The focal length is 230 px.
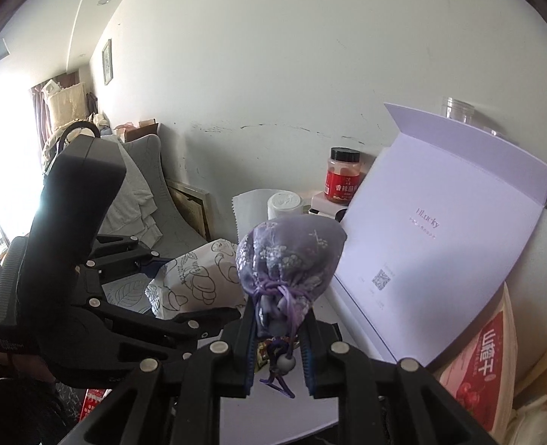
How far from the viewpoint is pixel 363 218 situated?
299 millimetres

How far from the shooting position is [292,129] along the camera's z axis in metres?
0.537

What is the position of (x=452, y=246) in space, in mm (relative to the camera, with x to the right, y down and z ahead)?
(183, 20, 185)

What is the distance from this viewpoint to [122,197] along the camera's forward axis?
750 millimetres

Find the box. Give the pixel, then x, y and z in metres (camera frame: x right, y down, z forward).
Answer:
(278, 426), at (0.005, 0.222, 0.181)

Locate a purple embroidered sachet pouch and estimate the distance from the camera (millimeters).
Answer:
(290, 260), 97 millimeters

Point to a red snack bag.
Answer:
(482,366)

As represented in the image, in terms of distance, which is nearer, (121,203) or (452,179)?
(452,179)

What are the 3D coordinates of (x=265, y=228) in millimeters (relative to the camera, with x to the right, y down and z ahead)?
(-4, 3, 115)

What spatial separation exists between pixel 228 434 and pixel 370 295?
9.26 inches

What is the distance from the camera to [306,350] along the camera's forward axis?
0.075 m

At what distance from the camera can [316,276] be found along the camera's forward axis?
0.330ft

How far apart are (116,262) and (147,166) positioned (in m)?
0.859

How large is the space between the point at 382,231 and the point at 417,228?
0.049m

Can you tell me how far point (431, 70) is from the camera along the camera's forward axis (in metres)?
0.273

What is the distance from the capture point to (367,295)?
0.835 feet

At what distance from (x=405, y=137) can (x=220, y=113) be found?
22.83 inches

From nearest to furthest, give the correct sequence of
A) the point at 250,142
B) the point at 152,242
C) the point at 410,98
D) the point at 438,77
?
the point at 438,77, the point at 410,98, the point at 250,142, the point at 152,242

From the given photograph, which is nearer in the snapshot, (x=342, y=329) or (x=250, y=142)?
(x=342, y=329)

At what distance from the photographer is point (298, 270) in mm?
97
